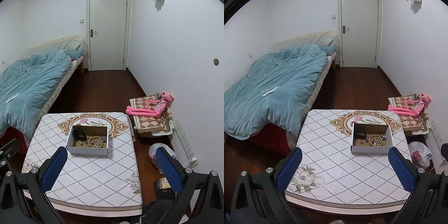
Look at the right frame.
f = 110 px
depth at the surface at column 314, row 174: 383 millimeters
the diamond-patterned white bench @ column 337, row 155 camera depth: 445 millimeters
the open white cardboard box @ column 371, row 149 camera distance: 405 millimeters
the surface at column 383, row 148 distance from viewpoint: 384 millimeters
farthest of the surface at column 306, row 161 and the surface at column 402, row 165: the surface at column 306, row 161
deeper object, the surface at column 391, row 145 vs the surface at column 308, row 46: the surface at column 308, row 46
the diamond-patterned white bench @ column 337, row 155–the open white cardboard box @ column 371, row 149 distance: 154 millimeters
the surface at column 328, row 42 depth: 1869 millimeters
